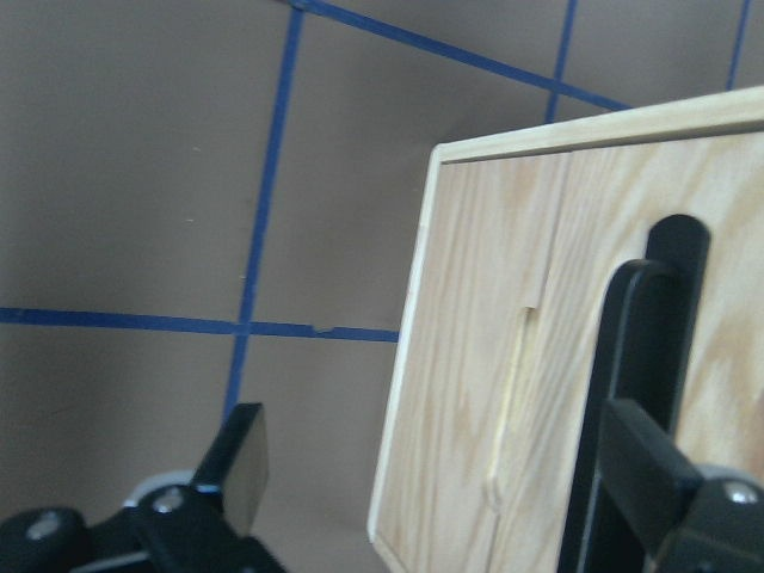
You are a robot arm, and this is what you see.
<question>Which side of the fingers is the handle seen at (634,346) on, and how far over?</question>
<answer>8.4 centimeters to the right</answer>
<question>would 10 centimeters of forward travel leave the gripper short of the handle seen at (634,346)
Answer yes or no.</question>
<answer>no</answer>
